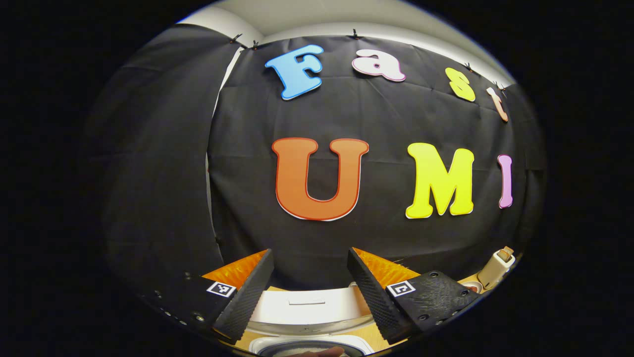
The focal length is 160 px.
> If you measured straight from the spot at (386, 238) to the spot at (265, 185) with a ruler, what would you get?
Approx. 19.2 in
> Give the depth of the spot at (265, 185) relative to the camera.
Approx. 21.5 in
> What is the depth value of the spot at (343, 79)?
Approx. 20.3 in
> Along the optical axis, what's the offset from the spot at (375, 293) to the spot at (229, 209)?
Approx. 18.5 in
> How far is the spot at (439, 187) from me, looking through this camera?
Approx. 18.4 in
